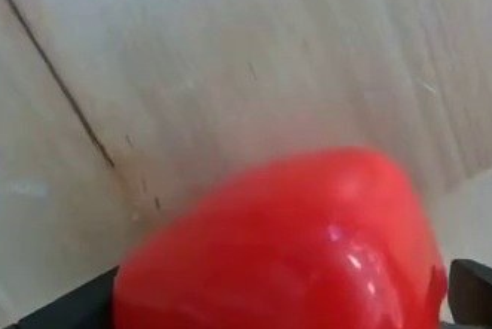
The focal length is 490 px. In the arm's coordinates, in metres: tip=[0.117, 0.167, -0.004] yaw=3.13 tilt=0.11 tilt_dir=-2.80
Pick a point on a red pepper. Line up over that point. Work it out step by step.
Red pepper: pixel (277, 304)
Where the gripper would land: (314, 280)
Error right in the picture ≈ -0.013 m
Error up in the picture ≈ 0.014 m (measured in the arm's xy plane; from this camera angle, the point appears below the landing spot)
Picture right, in the arm's axes = (cos(yaw), sin(yaw)) = (cos(3.13), sin(3.13)) = (-1.000, 0.012)
Picture up, in the arm's axes = (-sin(yaw), cos(yaw)) = (-0.012, -1.000)
Move = error right × picture right + error up × picture up = -0.013 × (-1.000, 0.012) + 0.014 × (-0.012, -1.000) = (0.013, -0.014) m
Target = tip + move = (0.117, 0.167) + (0.013, -0.014) = (0.130, 0.153) m
Distance to move = √(0.013² + (-0.014)²) = 0.019 m
Lined up before moving (within 0.02 m)? 0.019 < 0.02, so yes
